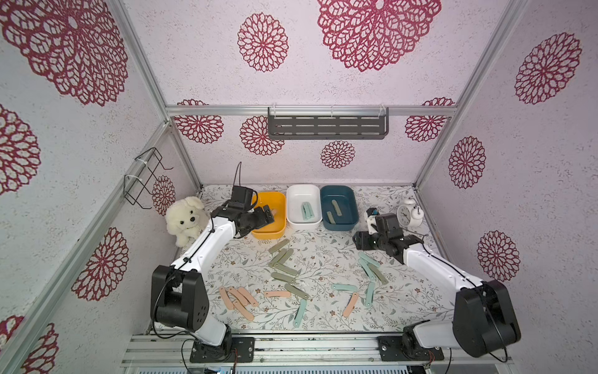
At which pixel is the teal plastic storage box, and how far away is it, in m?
(346, 197), 1.156 m
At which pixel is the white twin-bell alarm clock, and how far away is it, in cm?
(409, 214), 98.5 cm
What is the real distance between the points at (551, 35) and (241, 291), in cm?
120.4
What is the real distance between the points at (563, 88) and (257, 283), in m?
1.073
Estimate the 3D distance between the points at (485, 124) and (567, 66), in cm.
26.3
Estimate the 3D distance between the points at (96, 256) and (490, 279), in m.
1.261
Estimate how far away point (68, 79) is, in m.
0.562
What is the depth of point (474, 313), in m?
0.424
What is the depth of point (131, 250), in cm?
78.4
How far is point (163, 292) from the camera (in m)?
0.440
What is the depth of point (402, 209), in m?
1.049
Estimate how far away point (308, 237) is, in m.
1.038
